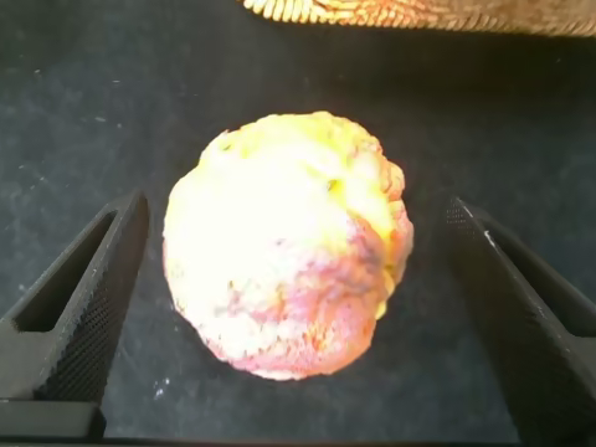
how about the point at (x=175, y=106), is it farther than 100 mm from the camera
yes
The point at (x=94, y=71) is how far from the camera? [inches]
5.0
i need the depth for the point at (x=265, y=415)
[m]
0.160
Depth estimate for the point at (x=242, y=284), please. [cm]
8.8
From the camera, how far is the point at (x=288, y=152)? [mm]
95
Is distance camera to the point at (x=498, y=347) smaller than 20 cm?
yes
